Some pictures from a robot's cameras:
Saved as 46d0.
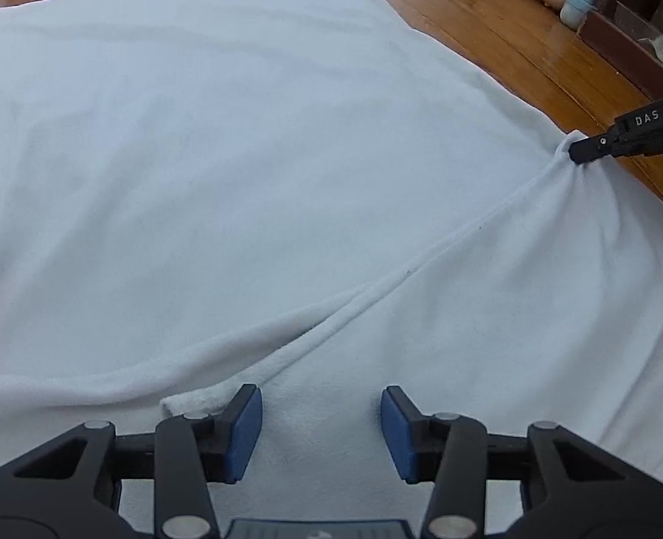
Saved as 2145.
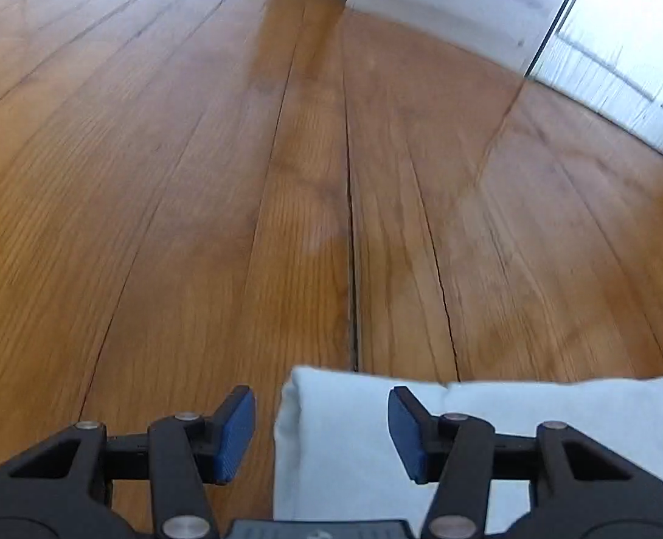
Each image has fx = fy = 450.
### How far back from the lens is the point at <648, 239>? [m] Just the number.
0.511

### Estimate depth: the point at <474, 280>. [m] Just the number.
0.311

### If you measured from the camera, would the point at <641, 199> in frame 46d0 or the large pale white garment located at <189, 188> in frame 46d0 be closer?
large pale white garment located at <189, 188> in frame 46d0

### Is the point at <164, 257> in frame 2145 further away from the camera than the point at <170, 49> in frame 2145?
no

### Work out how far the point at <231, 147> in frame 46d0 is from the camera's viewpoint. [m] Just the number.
0.260

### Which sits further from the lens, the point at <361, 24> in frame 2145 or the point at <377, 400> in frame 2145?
point at <361, 24> in frame 2145

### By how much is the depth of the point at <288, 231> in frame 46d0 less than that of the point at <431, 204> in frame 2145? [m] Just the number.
0.130

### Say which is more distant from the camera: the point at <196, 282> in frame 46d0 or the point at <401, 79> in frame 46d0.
point at <401, 79> in frame 46d0

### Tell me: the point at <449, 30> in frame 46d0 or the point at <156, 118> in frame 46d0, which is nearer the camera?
point at <156, 118> in frame 46d0

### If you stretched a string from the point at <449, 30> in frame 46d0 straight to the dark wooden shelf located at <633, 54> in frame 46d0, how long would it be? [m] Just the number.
0.551

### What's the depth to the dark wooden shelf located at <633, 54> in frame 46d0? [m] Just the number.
0.732

